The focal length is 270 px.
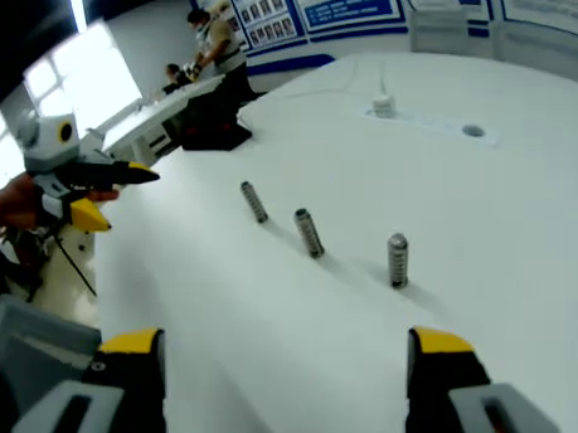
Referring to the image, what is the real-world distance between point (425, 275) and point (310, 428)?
157mm

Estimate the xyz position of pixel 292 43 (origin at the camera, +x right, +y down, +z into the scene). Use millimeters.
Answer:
(47, -2019, 2616)

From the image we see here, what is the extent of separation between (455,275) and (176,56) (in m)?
4.80

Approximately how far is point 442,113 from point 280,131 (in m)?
0.33

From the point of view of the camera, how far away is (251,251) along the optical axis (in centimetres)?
30.2

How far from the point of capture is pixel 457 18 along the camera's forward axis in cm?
107.1

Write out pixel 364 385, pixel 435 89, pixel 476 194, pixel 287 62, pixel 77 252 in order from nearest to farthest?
pixel 364 385
pixel 476 194
pixel 435 89
pixel 77 252
pixel 287 62

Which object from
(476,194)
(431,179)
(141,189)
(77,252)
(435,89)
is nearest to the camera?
(476,194)

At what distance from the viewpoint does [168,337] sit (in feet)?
0.79

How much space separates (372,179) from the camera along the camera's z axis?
0.33 meters

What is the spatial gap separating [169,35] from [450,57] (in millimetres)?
4455

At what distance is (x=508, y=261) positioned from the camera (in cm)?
17.7

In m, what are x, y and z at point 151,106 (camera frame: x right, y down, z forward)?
(-1.508, -1.200, 2.443)

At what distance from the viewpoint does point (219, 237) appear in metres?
0.34

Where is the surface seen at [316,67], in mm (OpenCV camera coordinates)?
(319, -1697, 2664)

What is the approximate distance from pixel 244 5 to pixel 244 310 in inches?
145.79

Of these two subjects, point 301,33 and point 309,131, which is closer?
point 309,131

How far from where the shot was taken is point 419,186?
28.6 cm

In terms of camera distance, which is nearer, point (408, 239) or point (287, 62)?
point (408, 239)

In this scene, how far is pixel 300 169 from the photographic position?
0.40 m

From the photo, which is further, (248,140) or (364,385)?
(248,140)

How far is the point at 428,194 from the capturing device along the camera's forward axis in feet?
0.90

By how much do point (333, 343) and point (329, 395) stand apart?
1.76 inches
